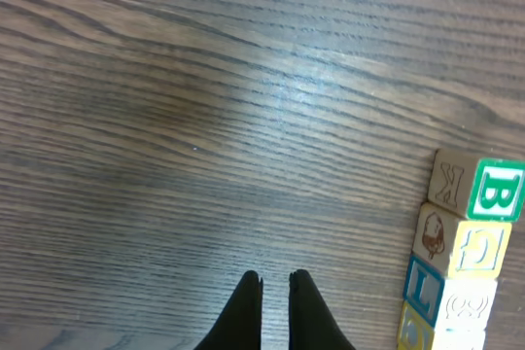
The blue-lettered cream block seen at <452, 301> is the target; the vertical direction the wooden block seen at <478, 185> needs to travel in the image is down.
To line up with the wooden block seen at <478, 185>, the gripper should sidestep right.
As viewed by the camera, the gripper fingers sit, relative to the blue-lettered cream block seen at <452, 301>, on the left.
